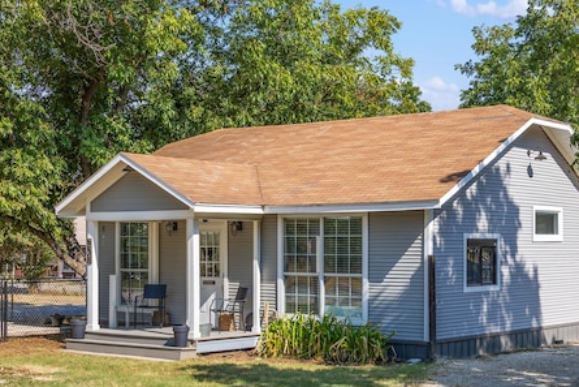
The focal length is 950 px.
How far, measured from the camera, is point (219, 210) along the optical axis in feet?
59.1

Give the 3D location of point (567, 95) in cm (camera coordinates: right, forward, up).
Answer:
(936, 3177, 328)

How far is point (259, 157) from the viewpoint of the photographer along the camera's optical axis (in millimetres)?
22119

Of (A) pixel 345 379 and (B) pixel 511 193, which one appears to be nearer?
(A) pixel 345 379

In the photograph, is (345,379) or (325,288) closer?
(345,379)

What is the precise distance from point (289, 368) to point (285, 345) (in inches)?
58.8

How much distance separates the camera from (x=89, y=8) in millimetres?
24749

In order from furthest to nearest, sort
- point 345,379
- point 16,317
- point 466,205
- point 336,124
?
point 16,317 → point 336,124 → point 466,205 → point 345,379

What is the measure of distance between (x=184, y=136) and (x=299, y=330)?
11435 mm

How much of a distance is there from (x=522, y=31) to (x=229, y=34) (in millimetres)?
12758

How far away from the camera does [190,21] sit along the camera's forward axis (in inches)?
1024

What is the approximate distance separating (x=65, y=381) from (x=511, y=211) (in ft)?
31.3

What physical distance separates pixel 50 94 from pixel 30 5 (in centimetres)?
509

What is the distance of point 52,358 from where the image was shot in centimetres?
1793

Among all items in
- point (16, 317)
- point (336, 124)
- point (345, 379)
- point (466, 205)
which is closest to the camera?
point (345, 379)

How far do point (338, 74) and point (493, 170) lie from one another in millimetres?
12848

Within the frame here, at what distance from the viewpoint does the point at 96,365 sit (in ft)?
55.6

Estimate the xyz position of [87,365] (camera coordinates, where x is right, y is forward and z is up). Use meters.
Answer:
(-3.59, 16.92, -3.06)

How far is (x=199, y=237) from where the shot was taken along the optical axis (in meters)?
19.6

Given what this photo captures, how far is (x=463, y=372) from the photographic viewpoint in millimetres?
15795

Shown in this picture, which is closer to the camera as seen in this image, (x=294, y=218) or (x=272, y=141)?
(x=294, y=218)

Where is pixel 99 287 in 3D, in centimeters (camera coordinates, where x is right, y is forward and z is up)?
(-435, 2175, -215)

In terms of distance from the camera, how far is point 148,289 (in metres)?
19.9
